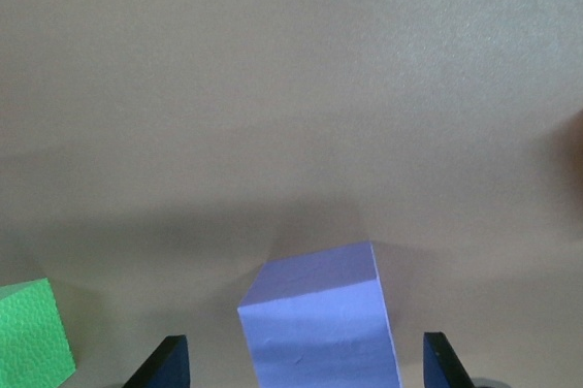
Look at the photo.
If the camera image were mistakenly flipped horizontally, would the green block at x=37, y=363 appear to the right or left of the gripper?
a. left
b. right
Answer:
b
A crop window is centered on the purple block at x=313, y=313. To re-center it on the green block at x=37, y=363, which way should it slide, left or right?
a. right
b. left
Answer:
b
